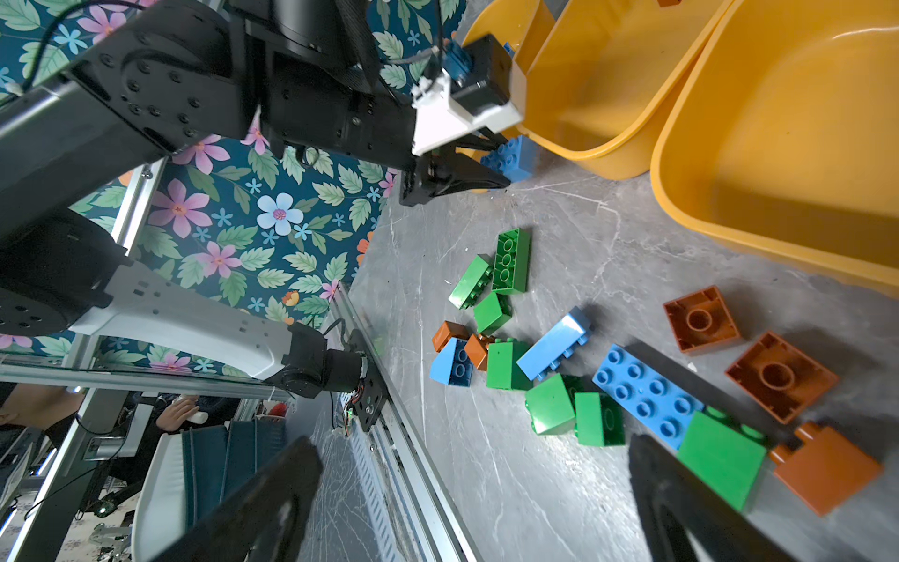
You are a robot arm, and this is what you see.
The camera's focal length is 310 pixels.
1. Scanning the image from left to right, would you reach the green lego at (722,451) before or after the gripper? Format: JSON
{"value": "after"}
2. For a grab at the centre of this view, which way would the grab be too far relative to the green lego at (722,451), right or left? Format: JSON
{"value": "left"}
